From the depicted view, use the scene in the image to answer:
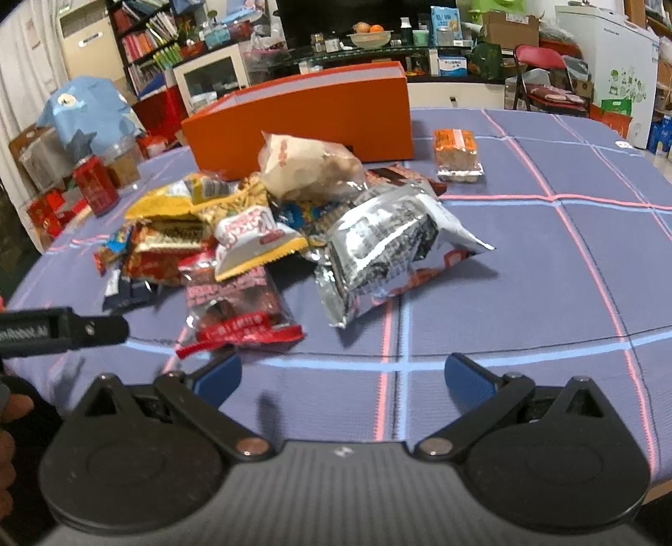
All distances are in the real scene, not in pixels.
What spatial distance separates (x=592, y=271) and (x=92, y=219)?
2.442ft

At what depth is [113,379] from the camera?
6.9cm

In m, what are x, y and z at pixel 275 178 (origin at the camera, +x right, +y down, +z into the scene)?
(-0.051, -0.072, 0.212)

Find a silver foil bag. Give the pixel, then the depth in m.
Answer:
(378, 248), 0.178 m

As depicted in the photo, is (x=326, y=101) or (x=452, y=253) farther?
(x=326, y=101)

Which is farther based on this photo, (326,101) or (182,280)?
(326,101)

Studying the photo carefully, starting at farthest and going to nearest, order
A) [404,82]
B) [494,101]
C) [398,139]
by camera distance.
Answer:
[494,101] → [398,139] → [404,82]

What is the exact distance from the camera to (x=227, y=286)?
195 millimetres

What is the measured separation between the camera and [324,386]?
0.546ft

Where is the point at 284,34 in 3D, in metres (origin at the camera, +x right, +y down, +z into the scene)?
(-0.364, -1.434, 1.396)

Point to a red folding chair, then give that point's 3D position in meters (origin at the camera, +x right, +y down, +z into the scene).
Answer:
[539,57], at (0.887, -1.020, 0.962)

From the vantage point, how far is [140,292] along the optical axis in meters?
0.237

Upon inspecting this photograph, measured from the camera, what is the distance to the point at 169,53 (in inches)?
56.29

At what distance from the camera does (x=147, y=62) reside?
148.1cm

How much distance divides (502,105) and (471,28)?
55.3 cm

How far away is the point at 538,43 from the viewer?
1.059 m

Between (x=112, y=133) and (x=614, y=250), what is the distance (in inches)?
66.45

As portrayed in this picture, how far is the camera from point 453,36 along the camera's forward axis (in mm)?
1121

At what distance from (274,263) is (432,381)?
0.497 ft
